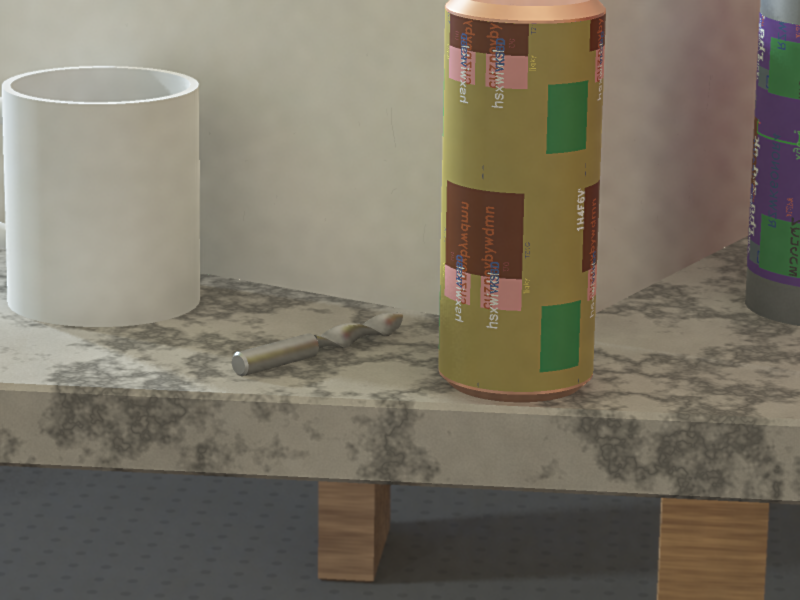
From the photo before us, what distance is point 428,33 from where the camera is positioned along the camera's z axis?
3.183ft

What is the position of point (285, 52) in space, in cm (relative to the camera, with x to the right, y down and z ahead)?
(-4.3, -9.3, 100.4)

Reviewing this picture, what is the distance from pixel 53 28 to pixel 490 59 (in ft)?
0.851

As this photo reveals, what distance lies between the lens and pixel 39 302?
0.978 metres

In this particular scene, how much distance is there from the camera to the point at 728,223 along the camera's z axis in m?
1.098

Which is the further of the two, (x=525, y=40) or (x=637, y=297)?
(x=637, y=297)

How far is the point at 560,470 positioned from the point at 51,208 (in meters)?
0.213

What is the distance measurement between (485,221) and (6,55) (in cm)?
28.1

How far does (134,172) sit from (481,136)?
0.153m

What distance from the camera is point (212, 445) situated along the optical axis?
2.966 ft

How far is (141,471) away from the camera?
91.1cm

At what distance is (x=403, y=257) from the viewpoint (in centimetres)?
99.8

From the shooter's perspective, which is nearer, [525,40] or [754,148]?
[525,40]

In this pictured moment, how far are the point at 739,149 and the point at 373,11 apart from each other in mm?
194

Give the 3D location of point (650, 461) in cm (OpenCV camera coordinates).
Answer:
(8.4, 5.4, 88.9)

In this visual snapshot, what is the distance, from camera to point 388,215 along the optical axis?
39.26 inches

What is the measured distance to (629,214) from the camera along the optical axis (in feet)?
3.325

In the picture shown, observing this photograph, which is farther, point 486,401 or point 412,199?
point 412,199

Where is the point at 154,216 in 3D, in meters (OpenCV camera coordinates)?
(-0.089, -0.030, 0.970)

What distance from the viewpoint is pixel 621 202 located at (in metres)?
1.006

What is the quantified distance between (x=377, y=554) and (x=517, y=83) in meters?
2.140
